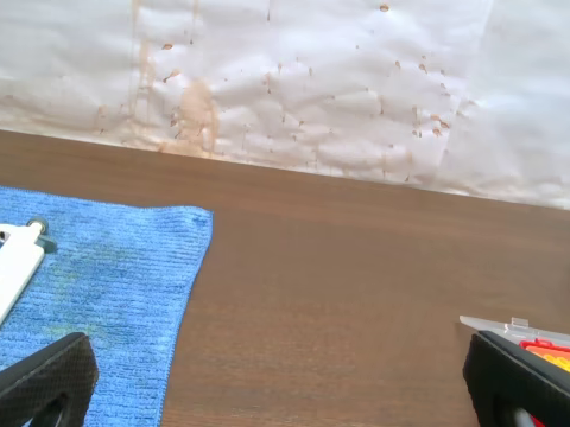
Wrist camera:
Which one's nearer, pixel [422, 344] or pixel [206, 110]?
pixel [422, 344]
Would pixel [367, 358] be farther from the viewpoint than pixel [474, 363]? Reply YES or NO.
YES.
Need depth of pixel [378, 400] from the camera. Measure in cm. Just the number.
28.5
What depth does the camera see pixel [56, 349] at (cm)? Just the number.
8.4
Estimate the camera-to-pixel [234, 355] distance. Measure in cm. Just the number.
29.7
